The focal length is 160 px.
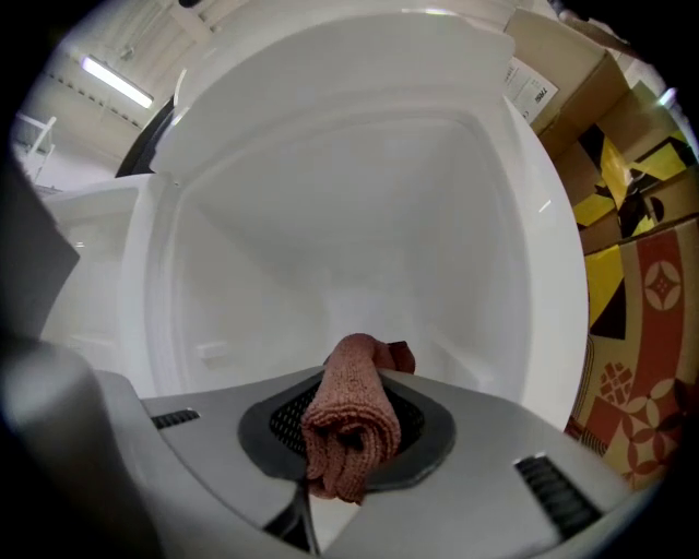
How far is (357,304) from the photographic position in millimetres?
225

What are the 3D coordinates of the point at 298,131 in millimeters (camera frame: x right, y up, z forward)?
(-34, 97, 83)

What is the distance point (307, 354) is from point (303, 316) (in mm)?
58

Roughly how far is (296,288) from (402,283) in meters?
0.157

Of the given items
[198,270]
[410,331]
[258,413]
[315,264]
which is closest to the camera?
[258,413]

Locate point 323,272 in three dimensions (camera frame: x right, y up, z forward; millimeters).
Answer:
(-41, 11, 242)

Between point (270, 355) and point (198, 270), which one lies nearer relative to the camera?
point (198, 270)

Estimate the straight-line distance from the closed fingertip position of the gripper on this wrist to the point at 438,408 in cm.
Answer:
7.0

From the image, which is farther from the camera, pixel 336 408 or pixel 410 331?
pixel 410 331

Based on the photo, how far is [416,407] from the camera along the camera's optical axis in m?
0.054

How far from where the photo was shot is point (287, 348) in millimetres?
233

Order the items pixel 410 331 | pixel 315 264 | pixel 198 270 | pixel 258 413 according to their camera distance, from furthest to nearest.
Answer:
1. pixel 315 264
2. pixel 410 331
3. pixel 198 270
4. pixel 258 413

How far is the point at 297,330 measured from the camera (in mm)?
237

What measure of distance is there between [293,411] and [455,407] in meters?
0.066

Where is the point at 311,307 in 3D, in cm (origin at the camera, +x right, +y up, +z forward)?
(-5.9, -4.1, 24.0)

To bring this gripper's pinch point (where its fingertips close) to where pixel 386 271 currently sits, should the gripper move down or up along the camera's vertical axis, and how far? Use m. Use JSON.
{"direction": "up", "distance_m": 0.065}

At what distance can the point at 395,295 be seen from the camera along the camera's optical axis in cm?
21.1

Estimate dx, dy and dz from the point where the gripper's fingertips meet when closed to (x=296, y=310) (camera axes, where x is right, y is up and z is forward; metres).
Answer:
(-0.077, 0.006, 0.136)

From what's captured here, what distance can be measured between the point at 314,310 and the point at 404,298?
0.130m

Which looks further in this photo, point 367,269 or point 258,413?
point 367,269

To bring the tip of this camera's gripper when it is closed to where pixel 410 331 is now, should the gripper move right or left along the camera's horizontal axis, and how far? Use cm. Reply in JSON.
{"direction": "right", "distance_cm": 8.2}

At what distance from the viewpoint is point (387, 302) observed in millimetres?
214

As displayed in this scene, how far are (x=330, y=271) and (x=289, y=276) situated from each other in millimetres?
67

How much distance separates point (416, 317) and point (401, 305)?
0.025 m

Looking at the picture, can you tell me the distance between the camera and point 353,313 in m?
0.225

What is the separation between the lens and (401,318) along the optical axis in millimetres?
205

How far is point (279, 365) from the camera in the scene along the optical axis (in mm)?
225
